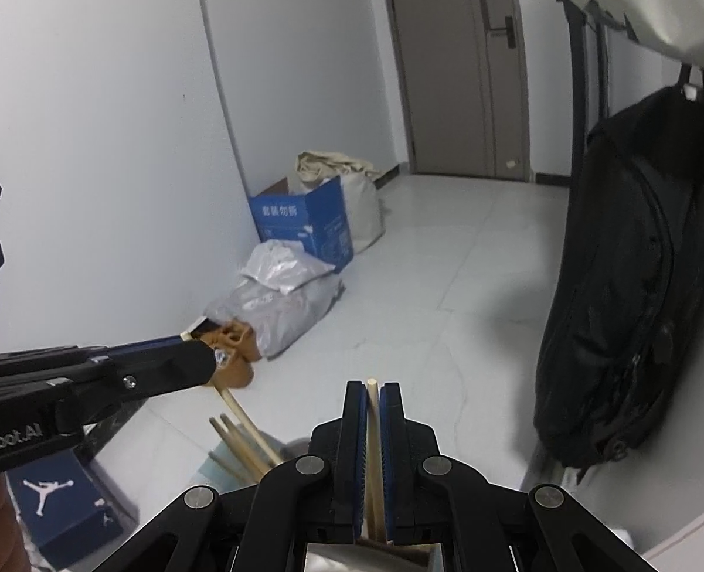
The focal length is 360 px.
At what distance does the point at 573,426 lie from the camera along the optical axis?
33.3 cm

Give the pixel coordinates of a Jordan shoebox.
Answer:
(58,501)

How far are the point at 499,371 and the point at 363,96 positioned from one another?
1.766 metres

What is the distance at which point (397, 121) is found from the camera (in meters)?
2.298

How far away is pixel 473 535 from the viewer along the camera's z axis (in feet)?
0.179

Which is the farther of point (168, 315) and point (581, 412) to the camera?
point (168, 315)

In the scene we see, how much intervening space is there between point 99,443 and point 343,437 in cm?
122.0

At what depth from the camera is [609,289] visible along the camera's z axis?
245 millimetres

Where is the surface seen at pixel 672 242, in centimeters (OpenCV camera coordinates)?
(23.9, -3.6, 19.0)

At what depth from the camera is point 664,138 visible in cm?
20.0

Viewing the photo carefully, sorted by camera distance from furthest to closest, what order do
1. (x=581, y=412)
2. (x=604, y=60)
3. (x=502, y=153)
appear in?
1. (x=502, y=153)
2. (x=604, y=60)
3. (x=581, y=412)

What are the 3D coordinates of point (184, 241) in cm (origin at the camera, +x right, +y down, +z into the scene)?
(-57.9, -15.5, 114.6)

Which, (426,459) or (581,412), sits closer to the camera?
(426,459)

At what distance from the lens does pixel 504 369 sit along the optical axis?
91.9 cm

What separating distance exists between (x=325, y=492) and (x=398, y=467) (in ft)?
0.061

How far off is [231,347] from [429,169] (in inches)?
76.70

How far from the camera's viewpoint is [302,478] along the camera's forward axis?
7.2cm

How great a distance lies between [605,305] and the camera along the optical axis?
0.831ft
